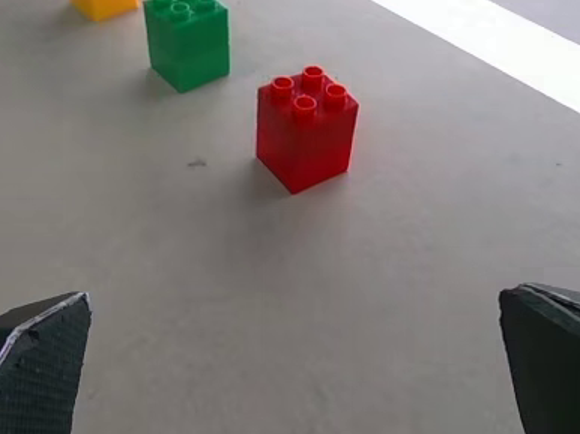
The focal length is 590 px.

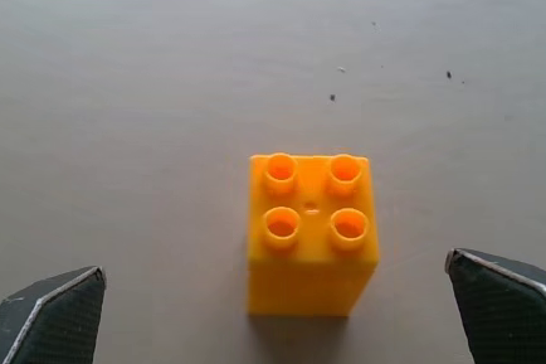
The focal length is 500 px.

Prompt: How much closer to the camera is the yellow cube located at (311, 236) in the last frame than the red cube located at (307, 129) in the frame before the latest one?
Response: 91 millimeters

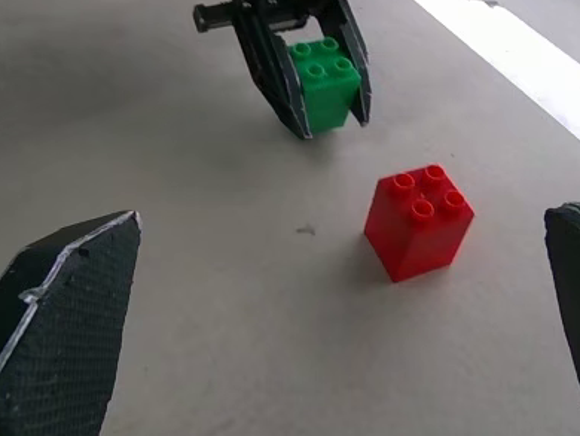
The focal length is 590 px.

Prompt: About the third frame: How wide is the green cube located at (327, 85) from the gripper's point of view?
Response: approx. 29 millimeters

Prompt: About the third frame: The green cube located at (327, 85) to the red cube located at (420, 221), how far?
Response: approx. 83 millimeters

